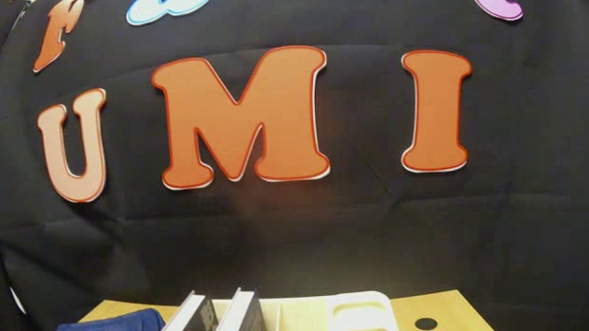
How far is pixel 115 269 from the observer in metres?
0.729

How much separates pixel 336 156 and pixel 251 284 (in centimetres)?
41.5

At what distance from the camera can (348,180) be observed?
67.6 centimetres

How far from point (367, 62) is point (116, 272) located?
2.994 ft

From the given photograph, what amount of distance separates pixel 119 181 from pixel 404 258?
75.9 centimetres

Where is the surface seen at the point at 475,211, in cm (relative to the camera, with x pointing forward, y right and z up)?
(69.4, 47.6, -12.4)

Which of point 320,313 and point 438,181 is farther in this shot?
point 438,181

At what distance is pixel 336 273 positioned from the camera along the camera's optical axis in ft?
2.337

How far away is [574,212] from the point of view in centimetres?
63.0

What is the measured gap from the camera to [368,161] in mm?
670

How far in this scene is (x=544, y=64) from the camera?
0.638m

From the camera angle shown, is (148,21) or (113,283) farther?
(113,283)

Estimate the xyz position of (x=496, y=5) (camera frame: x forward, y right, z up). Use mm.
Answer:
(628, 543, 574)

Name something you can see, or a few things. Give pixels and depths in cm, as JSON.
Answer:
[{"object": "books", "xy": [189, 327], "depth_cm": 34.1}]

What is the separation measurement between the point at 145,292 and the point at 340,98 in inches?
31.03

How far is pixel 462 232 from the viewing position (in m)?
0.704

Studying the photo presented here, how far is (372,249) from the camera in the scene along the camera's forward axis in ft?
2.312
